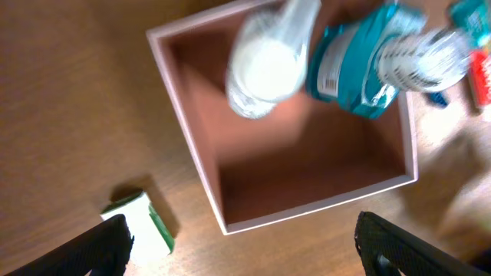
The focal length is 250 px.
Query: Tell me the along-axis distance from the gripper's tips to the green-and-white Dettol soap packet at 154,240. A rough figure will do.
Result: 0.16 metres
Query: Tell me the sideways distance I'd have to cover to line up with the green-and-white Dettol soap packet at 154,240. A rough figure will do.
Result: 0.12 metres to the left
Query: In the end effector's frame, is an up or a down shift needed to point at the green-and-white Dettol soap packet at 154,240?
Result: down
